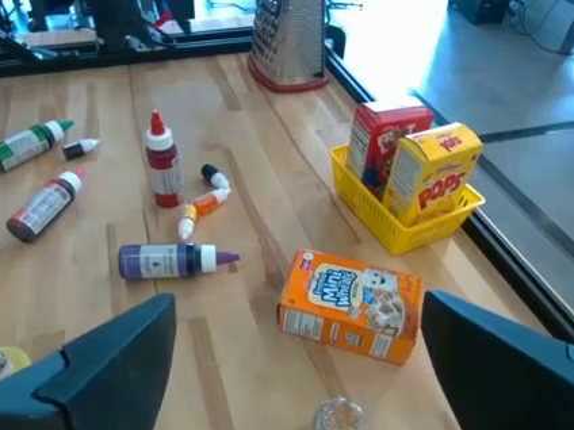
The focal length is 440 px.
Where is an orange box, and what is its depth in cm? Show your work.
Pixel: (349, 303)
Edge pixels: (340, 346), (364, 264)
Span in the image = √((364 - 340)² + (346 - 264)²) = 85 px
Physical span ≈ 8.0 cm
Depth = focal length × physical span / span in the image = 440 × 8.0 / 85 = 41.4 cm
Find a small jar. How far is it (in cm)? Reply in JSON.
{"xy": [339, 427], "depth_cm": 30.2}
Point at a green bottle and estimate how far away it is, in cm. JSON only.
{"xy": [16, 149], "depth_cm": 56.4}
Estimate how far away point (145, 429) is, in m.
0.086
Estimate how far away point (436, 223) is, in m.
0.463
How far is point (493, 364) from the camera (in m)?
0.079
